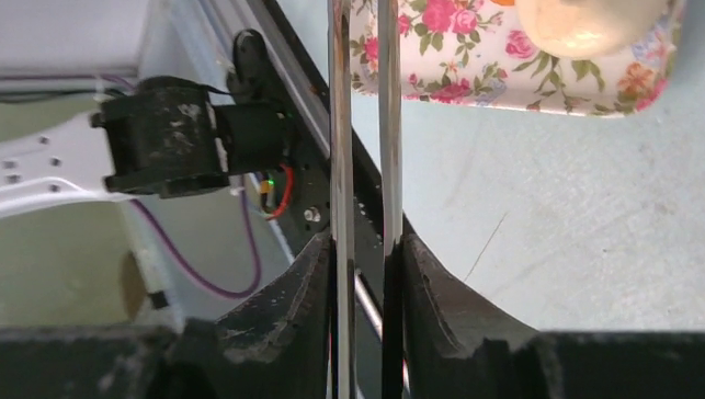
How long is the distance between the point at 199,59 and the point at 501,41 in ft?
1.28

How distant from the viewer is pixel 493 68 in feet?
0.89

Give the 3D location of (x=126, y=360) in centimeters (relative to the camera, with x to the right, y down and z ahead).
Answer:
(-1.6, 1.1, 3.4)

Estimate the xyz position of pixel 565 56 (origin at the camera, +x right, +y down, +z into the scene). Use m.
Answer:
(0.100, -0.067, 0.215)

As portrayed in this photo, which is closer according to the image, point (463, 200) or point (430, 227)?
point (463, 200)

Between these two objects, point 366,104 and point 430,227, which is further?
point 366,104

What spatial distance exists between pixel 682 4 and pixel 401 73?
172 mm

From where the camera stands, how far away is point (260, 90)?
1.445 ft

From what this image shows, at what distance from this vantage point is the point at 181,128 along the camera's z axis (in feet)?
1.12

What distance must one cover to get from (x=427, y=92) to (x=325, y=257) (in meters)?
0.21

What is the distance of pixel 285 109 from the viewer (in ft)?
1.38

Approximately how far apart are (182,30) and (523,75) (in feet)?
1.47

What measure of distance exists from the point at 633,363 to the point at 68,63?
0.77 meters

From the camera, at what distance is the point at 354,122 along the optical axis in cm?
37.5

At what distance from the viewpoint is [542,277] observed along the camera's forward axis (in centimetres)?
27.8

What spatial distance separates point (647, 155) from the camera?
22.3cm

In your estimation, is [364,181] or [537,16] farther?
[364,181]

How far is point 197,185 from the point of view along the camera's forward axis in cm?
35.7

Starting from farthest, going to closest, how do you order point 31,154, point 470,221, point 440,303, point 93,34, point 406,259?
point 93,34, point 31,154, point 470,221, point 406,259, point 440,303

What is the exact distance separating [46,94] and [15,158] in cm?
37.6

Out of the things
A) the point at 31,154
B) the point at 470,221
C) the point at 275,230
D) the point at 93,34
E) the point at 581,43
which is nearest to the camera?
the point at 581,43

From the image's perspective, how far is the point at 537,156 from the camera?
0.27 meters

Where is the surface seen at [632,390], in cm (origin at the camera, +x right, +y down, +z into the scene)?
(1.9, 1.3, 3.1)
